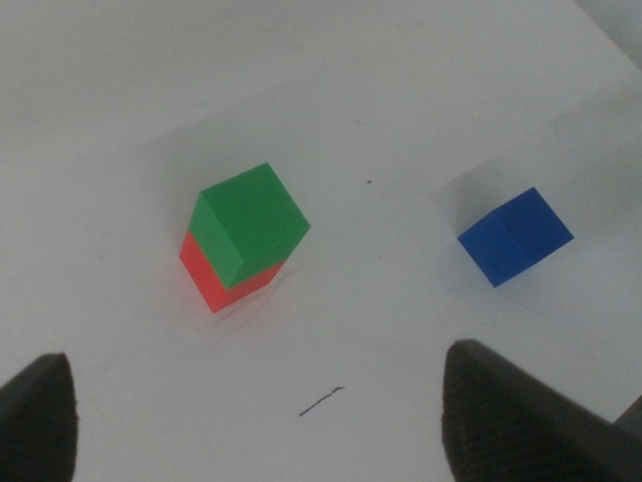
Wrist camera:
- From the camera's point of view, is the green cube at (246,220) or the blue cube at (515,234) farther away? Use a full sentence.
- Between the green cube at (246,220) and the blue cube at (515,234), the one that lies farther from the camera is the blue cube.
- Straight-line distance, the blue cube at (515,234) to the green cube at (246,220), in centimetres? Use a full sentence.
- The green cube at (246,220) lies at a distance from the blue cube at (515,234) of about 21.9 cm.
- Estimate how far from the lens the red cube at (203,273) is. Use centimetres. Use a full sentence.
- The estimated depth of the red cube at (203,273) from the camera is 40.2 cm.
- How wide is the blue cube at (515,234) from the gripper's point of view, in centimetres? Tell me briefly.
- Measured across, the blue cube at (515,234) comes to 4.8 cm.
